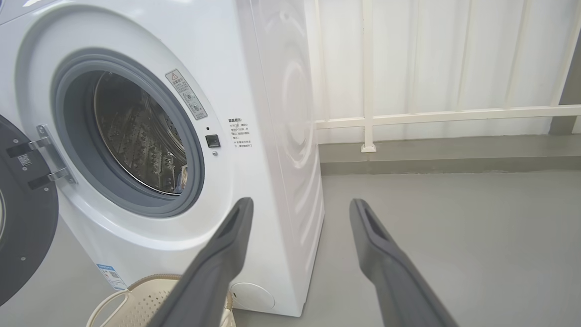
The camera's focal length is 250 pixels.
> How far is the surface at x=266, y=22 from me, looking through this camera?
Approximately 14.3 in.
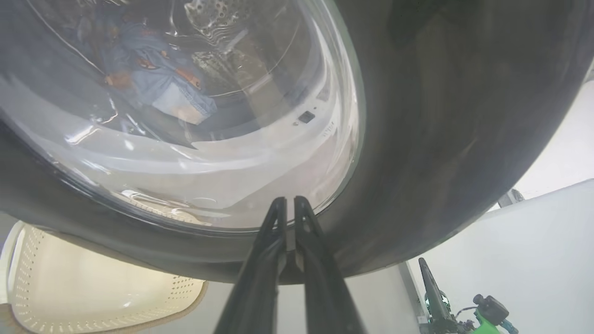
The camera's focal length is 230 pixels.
> How far is the surface at x=51, y=249 from me, looking through this camera?
Approximately 15.1 in.
